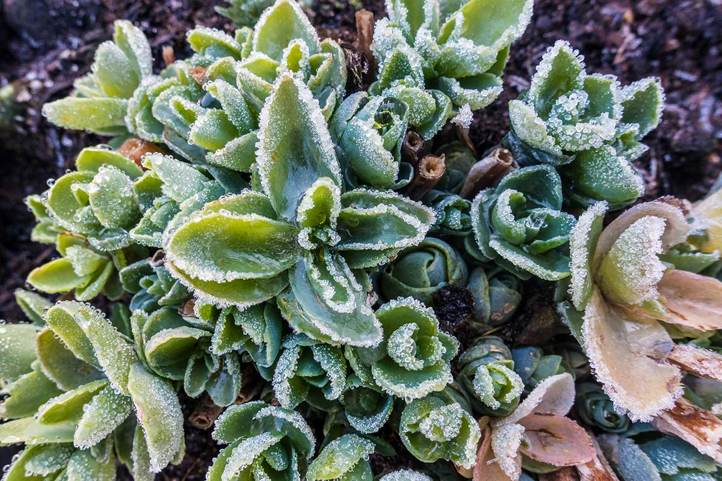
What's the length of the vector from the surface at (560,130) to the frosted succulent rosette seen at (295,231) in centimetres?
6.6cm

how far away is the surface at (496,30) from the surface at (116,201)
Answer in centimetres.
10.3cm

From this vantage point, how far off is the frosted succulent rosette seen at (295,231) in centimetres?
14.4cm

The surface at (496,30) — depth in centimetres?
16.5cm

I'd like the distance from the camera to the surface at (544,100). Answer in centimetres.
16.4cm

